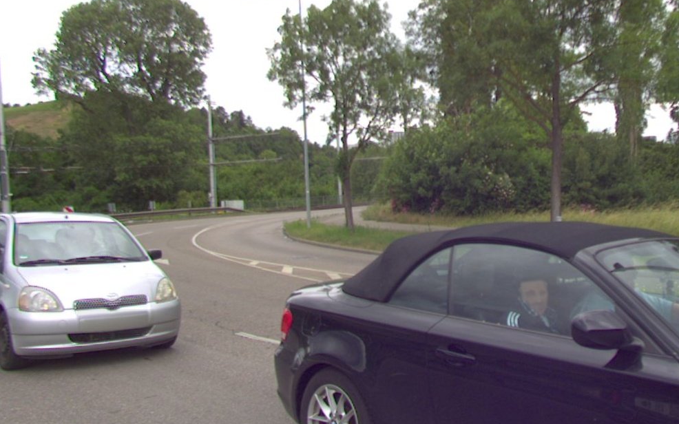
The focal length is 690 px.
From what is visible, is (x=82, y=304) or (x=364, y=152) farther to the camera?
(x=364, y=152)

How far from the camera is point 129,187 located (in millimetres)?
76309

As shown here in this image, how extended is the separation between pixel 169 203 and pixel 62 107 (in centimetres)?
1419

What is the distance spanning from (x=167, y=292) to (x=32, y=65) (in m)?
76.5

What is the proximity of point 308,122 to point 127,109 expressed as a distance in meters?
54.4

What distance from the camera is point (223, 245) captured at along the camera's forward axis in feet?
99.6

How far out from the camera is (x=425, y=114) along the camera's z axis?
2583cm

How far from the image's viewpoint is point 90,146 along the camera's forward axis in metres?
82.1

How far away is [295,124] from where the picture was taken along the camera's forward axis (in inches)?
1139

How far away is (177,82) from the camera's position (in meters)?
79.0

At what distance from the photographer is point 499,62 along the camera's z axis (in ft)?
66.3

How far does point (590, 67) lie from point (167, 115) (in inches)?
2594

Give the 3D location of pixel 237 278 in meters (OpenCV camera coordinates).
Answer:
(-2.25, 1.46, 16.15)

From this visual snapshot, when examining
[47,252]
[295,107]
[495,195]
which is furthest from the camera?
[495,195]

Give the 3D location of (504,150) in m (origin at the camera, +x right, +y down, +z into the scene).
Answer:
(8.18, -2.97, 33.30)

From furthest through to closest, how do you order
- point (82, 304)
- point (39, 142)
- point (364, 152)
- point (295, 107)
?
point (39, 142) → point (364, 152) → point (295, 107) → point (82, 304)

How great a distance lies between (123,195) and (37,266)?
71334mm

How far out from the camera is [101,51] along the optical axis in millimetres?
72688

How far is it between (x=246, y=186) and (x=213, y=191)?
9887 millimetres

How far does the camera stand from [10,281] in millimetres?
7371

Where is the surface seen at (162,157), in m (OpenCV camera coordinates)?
(-18.25, -5.63, 75.42)

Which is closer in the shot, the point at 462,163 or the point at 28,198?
the point at 462,163

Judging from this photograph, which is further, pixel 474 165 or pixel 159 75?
pixel 159 75
